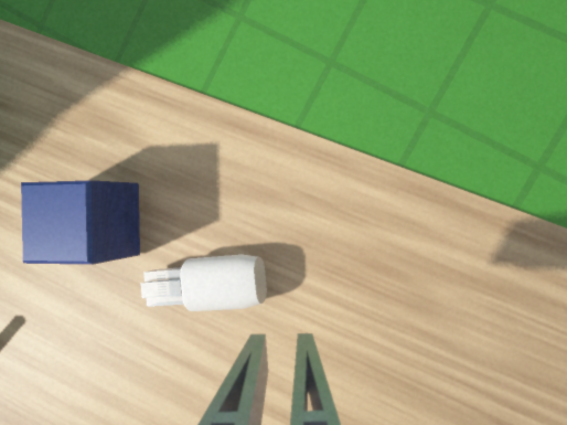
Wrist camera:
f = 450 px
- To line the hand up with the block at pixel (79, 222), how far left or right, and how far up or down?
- Left 65 mm, up 15 mm.
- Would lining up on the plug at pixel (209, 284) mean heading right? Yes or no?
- No.
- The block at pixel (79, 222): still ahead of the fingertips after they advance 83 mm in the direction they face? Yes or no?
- No.
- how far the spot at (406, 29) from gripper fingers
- Approx. 104 mm.
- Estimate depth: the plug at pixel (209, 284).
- Approx. 146 mm.
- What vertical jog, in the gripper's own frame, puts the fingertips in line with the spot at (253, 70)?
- Up 56 mm.
